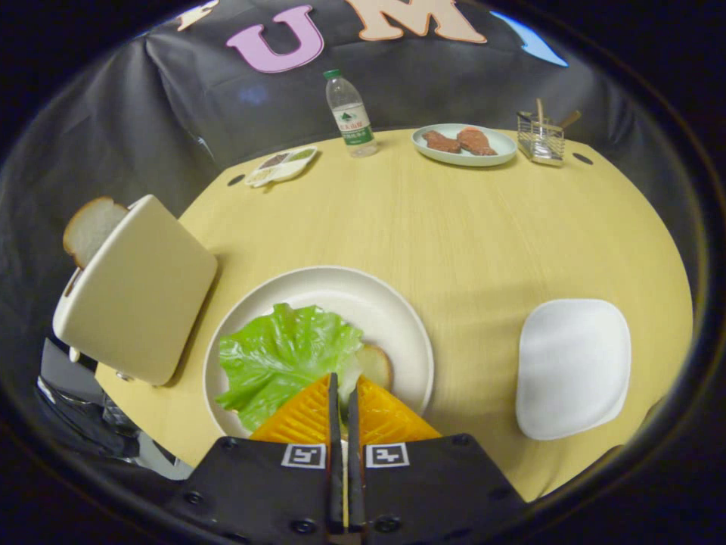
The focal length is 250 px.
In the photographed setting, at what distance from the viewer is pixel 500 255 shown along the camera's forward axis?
24.6 cm

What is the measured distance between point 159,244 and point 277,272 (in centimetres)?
15.9

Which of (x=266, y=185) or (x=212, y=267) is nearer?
(x=212, y=267)

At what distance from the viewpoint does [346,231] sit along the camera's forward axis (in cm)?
32.1

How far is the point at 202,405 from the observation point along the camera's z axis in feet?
0.632

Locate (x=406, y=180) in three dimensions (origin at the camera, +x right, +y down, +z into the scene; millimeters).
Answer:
(73, -174, 380)

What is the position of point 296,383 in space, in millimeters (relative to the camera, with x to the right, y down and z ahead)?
(-47, 90, 156)

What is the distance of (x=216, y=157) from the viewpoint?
74.9 centimetres

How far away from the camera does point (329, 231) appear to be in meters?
0.329

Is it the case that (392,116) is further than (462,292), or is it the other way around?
(392,116)

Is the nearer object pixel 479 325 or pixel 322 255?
pixel 479 325

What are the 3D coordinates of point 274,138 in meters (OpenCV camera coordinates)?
(-0.298, -0.547, 0.712)

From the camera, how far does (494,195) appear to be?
1.039 ft

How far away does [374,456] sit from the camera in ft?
0.193

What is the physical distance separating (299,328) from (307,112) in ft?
2.634

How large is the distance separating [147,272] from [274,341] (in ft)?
0.602

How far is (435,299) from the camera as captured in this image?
22.9cm

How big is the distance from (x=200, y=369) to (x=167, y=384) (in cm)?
7.1

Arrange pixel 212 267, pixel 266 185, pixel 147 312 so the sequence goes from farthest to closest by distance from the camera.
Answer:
pixel 266 185 → pixel 212 267 → pixel 147 312

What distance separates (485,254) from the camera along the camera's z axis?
252mm

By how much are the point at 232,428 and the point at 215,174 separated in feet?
3.327

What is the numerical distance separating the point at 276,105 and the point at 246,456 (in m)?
0.931

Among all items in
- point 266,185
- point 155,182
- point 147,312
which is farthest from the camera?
point 155,182
